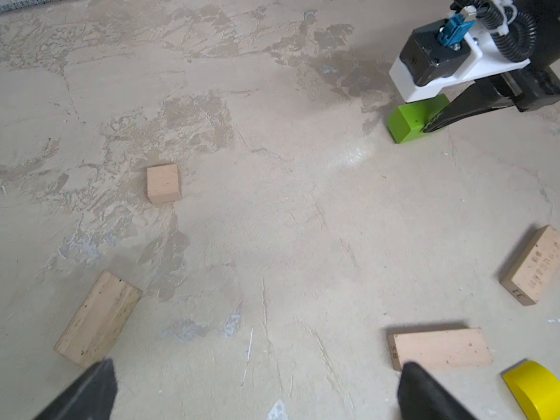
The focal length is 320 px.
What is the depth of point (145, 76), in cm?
39.5
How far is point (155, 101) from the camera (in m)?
0.378
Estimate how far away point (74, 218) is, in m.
0.311
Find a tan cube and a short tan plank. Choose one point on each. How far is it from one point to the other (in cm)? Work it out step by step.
Tan cube: at (165, 174), depth ~ 31.2 cm
Short tan plank: at (85, 343), depth ~ 23.7 cm
Gap in the image plane ~ 12.1 cm
Depth gap = 31.2 - 23.7 = 7.5 cm
Distance = sqrt(gap in the image plane**2 + depth gap**2) = sqrt(12.1**2 + 7.5**2) = 14.2 cm
